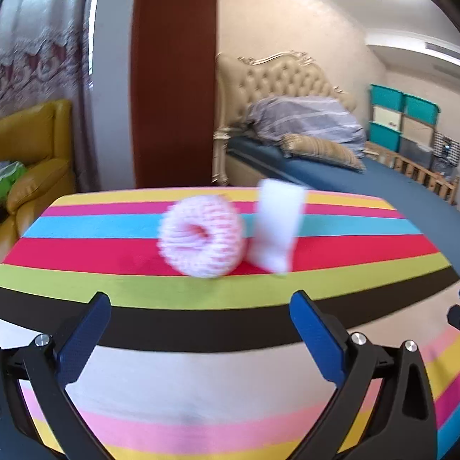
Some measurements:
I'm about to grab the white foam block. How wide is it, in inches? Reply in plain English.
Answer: The white foam block: about 2.1 in.
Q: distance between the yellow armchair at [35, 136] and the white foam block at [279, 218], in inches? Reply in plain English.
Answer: Estimated: 61.0 in.
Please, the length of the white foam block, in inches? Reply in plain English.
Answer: It comes to about 4.0 in.
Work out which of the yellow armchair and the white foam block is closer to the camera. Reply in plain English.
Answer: It's the white foam block.
